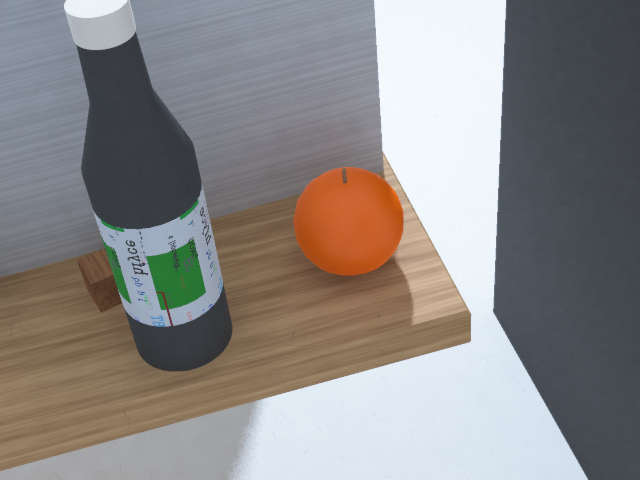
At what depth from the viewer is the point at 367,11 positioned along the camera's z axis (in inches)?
25.21

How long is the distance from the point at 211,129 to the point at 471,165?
1298mm

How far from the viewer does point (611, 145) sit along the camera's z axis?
1069mm

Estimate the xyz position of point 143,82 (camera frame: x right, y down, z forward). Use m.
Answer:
(-0.086, -0.077, 0.497)

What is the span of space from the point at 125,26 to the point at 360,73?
8.96 inches

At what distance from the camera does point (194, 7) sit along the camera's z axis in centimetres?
60.1

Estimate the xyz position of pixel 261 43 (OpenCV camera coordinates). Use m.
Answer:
(-0.036, -0.121, 0.631)

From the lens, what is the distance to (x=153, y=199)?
519 mm

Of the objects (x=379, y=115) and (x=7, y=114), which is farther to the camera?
(x=379, y=115)

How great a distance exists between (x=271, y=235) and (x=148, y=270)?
152 millimetres

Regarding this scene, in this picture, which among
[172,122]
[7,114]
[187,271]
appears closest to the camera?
[172,122]

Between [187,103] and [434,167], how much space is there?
1.306 meters

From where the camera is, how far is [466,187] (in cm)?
186.2

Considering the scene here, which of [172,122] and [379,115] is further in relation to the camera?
[379,115]

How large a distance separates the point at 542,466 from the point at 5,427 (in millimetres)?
982

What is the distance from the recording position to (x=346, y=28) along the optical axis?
0.643m

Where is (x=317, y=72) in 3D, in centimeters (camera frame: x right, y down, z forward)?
(-0.2, -10.8, 65.8)

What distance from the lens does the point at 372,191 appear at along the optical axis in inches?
24.41

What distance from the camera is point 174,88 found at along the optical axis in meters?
0.632

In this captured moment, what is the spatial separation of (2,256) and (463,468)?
91.0 centimetres

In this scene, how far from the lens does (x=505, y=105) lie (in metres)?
1.346

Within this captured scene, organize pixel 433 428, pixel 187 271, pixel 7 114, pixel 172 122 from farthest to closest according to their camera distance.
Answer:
pixel 433 428, pixel 7 114, pixel 187 271, pixel 172 122
